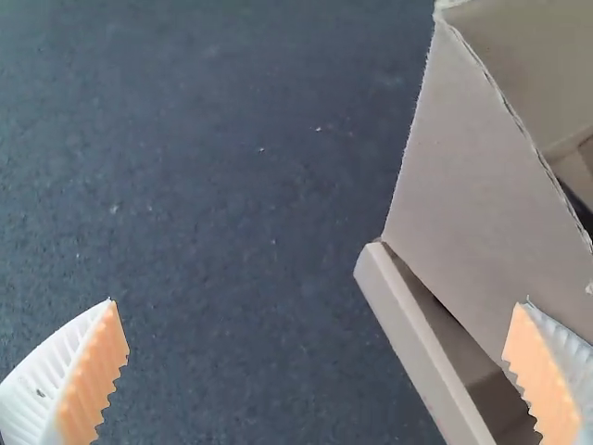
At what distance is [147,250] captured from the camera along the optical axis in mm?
278

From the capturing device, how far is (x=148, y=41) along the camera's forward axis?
0.313m

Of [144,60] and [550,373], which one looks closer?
[550,373]

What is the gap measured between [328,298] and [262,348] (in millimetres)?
45

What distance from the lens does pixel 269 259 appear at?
279 millimetres

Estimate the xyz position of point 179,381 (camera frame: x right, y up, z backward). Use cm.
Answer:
(-7.7, -8.2, -26.1)

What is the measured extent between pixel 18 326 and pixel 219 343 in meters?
0.136

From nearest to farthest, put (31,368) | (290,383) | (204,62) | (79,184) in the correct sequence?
1. (31,368)
2. (290,383)
3. (79,184)
4. (204,62)

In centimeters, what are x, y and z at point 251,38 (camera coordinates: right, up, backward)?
(-4.5, 12.7, -31.3)

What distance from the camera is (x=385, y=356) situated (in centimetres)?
26.7

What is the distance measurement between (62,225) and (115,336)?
195 mm

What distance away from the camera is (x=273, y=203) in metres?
0.286

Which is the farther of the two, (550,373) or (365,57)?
(365,57)

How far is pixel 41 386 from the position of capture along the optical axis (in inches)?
3.50

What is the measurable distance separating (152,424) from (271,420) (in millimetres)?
69

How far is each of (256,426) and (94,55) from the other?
269 mm

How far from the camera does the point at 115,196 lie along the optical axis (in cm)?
28.6

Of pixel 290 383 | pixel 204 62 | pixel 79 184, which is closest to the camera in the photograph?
pixel 290 383

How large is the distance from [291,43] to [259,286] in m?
0.157

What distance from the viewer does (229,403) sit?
259 millimetres

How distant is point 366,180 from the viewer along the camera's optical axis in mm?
290

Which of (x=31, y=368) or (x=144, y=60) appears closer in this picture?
(x=31, y=368)

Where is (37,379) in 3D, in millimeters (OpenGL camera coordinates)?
(-61, -32, -90)
